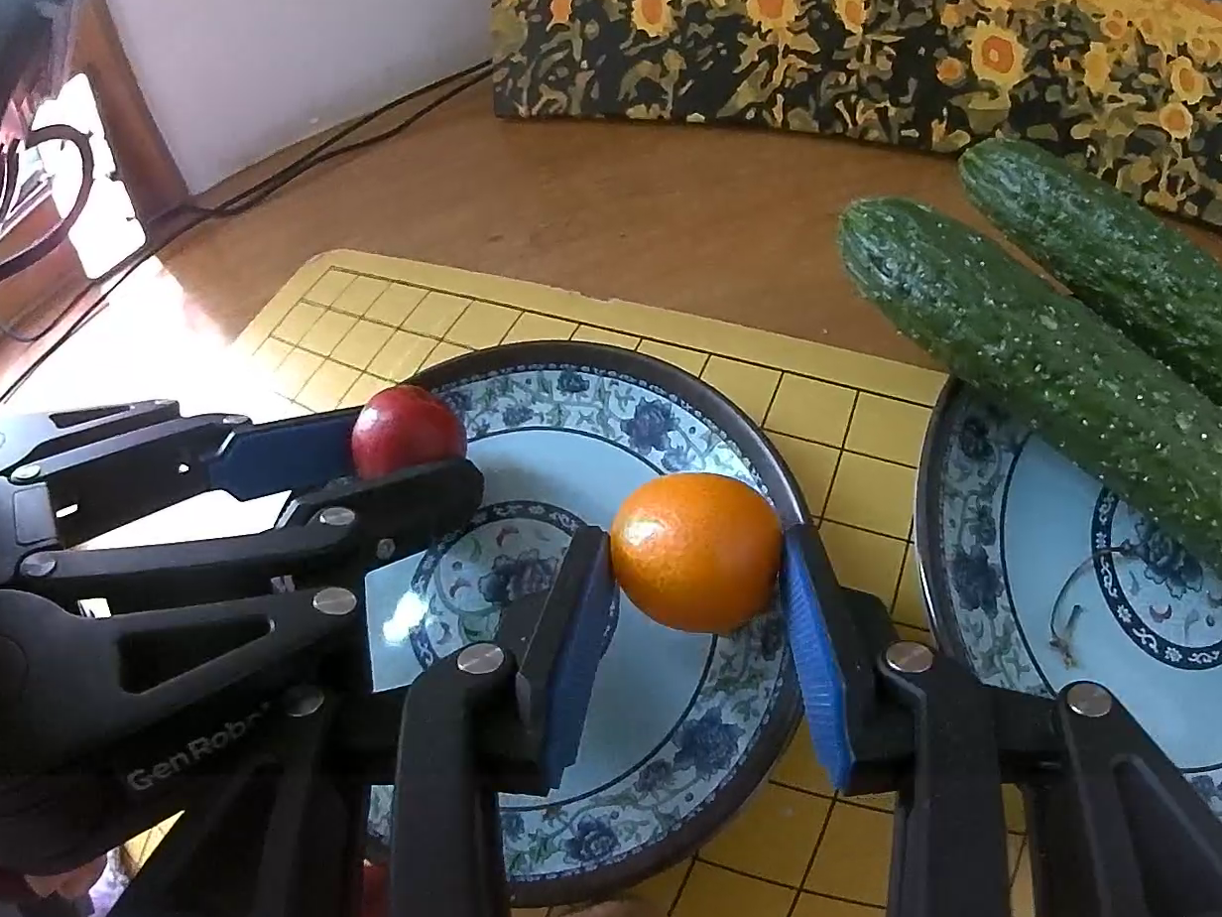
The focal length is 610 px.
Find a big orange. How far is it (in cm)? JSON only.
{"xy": [695, 541], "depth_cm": 10.7}
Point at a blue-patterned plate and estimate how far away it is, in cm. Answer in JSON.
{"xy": [1047, 581], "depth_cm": 12.9}
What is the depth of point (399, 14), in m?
0.339
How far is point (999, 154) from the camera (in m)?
0.167
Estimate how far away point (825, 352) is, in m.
0.190
